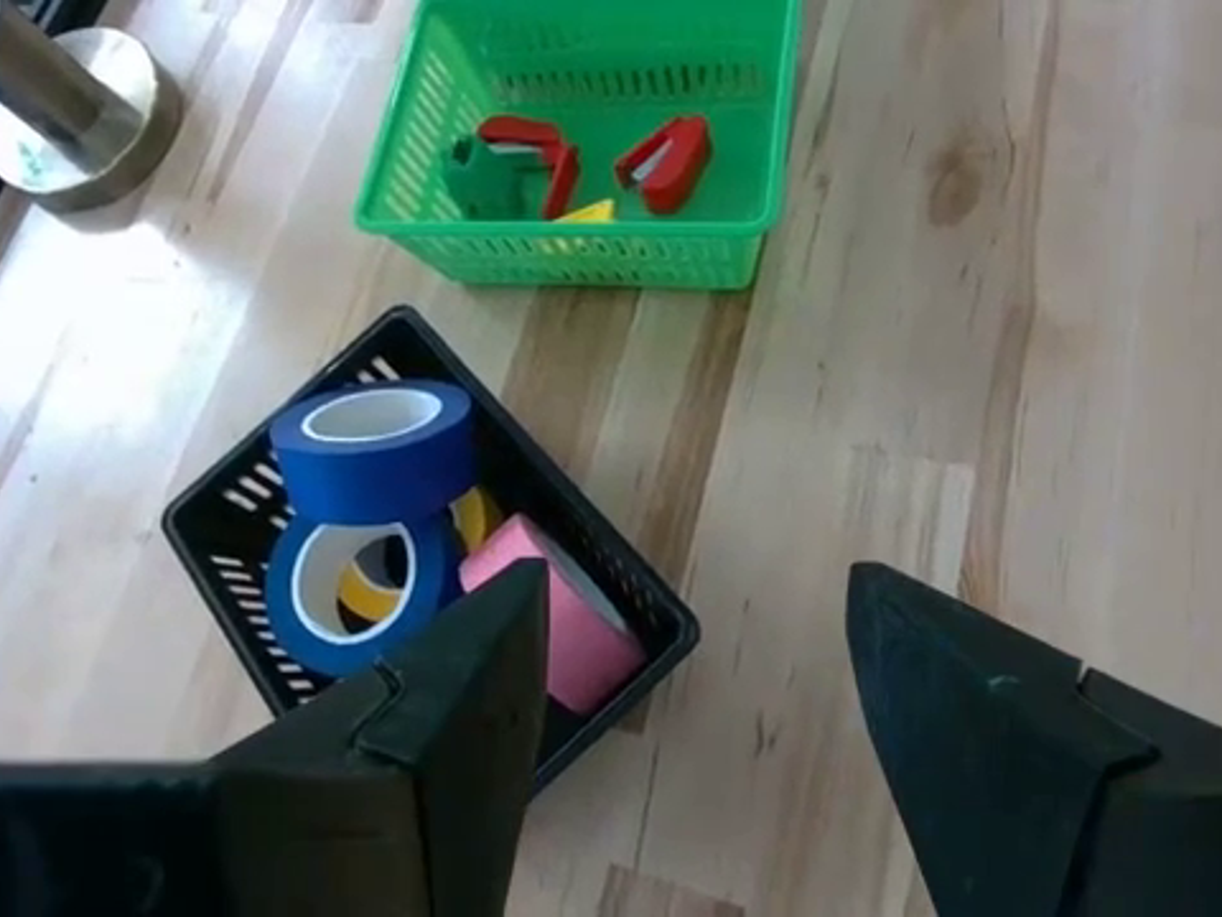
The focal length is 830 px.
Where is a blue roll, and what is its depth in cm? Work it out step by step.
Pixel: (372, 441)
Endpoints: (281, 464), (471, 443)
Size in pixels = sqrt((471 - 281)^2 + (464 - 443)^2) = 191 px
True size: about 5.9 cm
Depth = focal length * true size / size in pixels = 830 * 5.9 / 191 = 25.6 cm
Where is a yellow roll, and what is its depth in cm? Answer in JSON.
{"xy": [367, 597], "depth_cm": 27.7}
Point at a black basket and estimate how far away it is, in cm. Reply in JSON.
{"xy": [232, 510], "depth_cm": 29.1}
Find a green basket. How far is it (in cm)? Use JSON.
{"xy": [599, 64], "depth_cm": 35.2}
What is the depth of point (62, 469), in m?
0.37
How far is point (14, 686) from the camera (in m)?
0.34
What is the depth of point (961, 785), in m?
0.07
